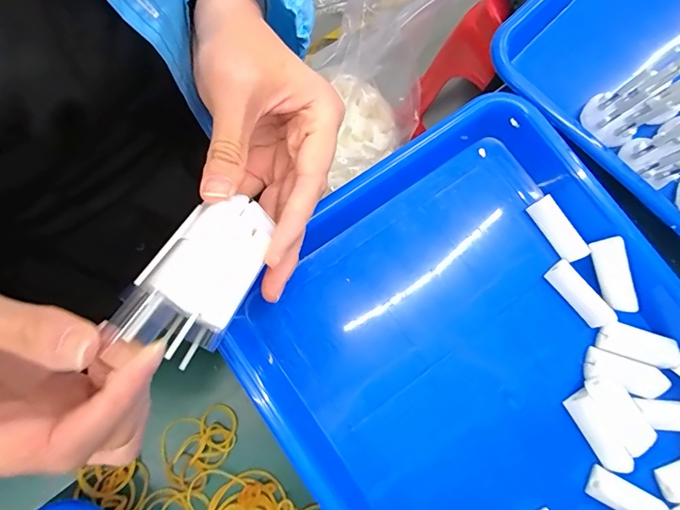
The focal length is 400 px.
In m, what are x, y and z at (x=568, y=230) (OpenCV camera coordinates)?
(0.150, -0.016, 0.266)

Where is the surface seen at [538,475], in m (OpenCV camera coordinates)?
(0.120, 0.134, 0.246)

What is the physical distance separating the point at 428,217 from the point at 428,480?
16.5cm

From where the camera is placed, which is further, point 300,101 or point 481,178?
point 481,178

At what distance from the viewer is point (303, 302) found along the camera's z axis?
0.258 metres

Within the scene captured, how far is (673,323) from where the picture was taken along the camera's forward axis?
260 mm

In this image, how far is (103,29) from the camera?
17.8cm

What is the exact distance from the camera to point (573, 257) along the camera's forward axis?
267mm

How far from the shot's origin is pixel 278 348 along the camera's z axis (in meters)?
0.248

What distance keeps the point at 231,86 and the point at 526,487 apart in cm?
27.6

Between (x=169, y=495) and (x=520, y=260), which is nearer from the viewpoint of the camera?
(x=169, y=495)

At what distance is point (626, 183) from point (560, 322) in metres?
0.104

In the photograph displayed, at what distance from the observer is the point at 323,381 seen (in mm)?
250

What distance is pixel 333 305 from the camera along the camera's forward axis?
25.9cm

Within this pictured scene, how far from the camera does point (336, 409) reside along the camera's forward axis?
247 mm

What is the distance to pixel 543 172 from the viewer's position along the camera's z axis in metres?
0.275

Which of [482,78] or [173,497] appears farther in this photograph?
[482,78]

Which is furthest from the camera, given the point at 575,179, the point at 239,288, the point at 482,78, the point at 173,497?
the point at 482,78

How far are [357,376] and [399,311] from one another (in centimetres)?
4.8

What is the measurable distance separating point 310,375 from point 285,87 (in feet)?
0.537

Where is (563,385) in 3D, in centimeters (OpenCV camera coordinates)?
(14.2, 8.3, 25.7)

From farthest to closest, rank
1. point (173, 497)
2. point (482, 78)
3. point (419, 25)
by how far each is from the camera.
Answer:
point (419, 25)
point (482, 78)
point (173, 497)
